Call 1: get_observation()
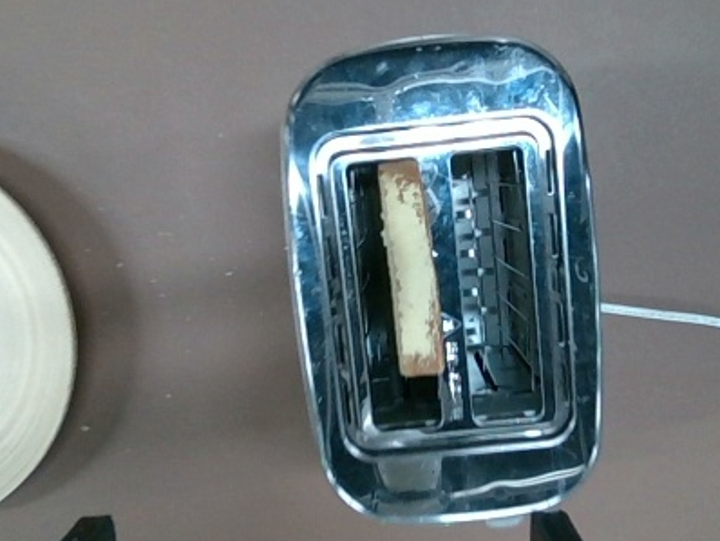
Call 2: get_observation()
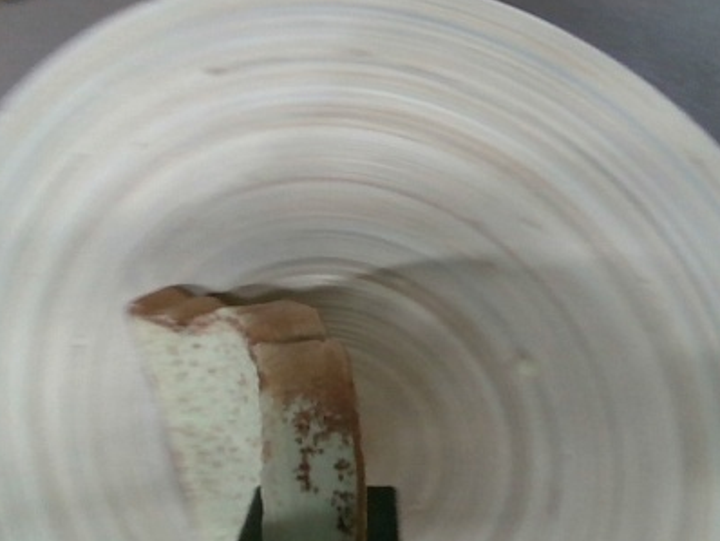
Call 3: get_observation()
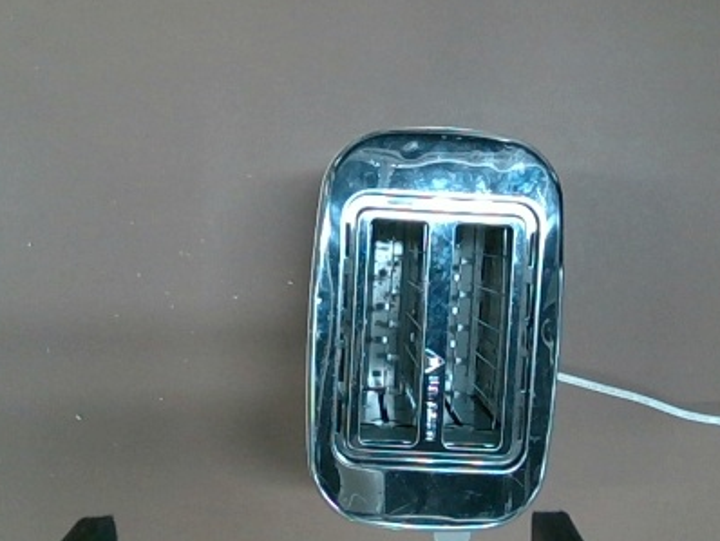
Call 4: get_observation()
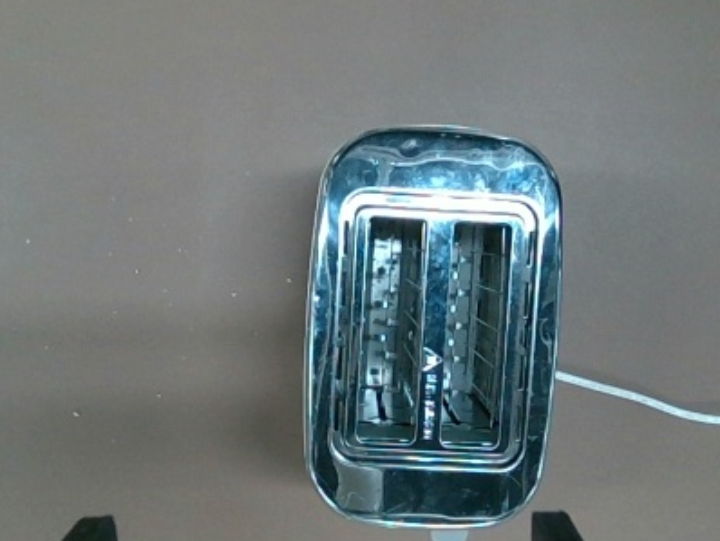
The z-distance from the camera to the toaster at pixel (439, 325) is 43 cm.
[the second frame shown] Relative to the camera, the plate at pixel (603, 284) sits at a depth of 20 cm.
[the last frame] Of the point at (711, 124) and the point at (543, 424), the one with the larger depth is the point at (711, 124).
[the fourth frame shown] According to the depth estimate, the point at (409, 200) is 42 cm from the camera.
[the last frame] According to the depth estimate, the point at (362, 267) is 43 cm from the camera.
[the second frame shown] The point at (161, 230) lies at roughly 23 cm from the camera.
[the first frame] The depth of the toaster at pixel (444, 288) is 36 cm.
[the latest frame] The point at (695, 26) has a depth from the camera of 60 cm.
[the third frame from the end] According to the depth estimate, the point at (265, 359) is 13 cm from the camera.
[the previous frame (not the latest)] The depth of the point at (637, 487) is 62 cm.
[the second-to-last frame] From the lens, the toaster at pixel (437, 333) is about 43 cm away.
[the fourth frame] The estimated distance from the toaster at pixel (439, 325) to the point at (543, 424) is 9 cm.
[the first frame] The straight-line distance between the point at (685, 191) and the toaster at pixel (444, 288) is 27 cm.
